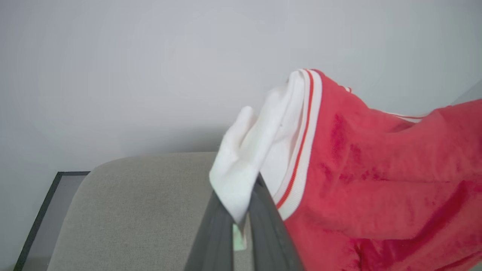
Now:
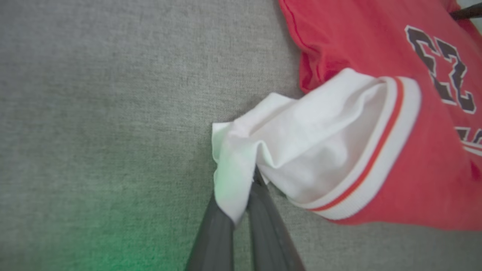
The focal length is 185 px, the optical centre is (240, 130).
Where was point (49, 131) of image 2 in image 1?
out of view
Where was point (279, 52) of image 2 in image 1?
out of view
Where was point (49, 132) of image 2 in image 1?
out of view
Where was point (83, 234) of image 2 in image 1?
out of view
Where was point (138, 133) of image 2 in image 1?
out of view
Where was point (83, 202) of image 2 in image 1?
out of view
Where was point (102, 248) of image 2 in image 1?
out of view
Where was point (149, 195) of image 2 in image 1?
out of view
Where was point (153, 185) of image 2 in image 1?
out of view
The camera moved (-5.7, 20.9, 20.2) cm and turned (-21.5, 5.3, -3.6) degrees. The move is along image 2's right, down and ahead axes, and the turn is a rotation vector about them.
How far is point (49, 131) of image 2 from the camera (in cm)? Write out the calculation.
Same point in image 1: out of view, so can't triangulate
Estimated depth ≈ 7.4 cm
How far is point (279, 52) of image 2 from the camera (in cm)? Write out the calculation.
Same point in image 1: out of view, so can't triangulate
Estimated depth ≈ 11.5 cm
